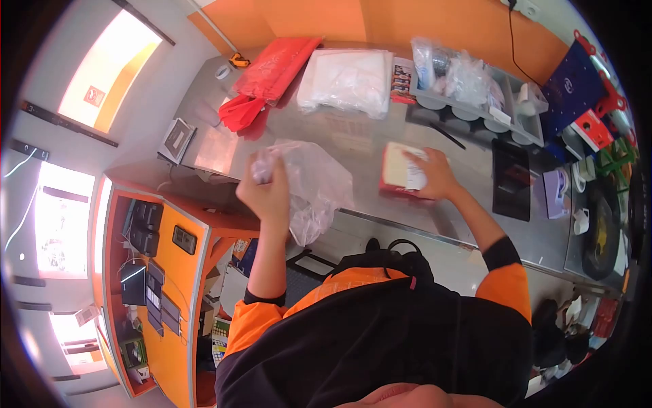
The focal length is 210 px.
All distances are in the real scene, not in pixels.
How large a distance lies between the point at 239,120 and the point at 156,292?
924mm

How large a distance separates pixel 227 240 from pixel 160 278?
420mm

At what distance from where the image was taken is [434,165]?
1.454 feet

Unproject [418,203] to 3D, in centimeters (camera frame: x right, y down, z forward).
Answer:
(28.0, -2.3, 59.5)

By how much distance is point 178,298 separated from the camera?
27.94 inches

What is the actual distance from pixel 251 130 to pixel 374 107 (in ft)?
1.596

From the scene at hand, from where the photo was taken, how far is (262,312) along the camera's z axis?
315 millimetres

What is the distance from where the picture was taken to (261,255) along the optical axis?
340 mm

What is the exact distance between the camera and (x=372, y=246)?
4.329 feet

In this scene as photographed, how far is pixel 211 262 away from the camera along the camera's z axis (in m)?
0.766

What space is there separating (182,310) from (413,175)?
1.024 meters

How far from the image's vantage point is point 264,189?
0.906 feet

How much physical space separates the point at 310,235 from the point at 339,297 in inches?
6.18

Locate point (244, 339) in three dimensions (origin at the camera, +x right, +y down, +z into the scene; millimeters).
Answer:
(-122, 191, 255)

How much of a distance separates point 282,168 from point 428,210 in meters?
0.508

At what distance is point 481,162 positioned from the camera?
1.967 ft

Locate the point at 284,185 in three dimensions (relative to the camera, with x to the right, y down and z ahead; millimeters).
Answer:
(-56, -36, 278)

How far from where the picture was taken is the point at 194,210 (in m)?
1.334
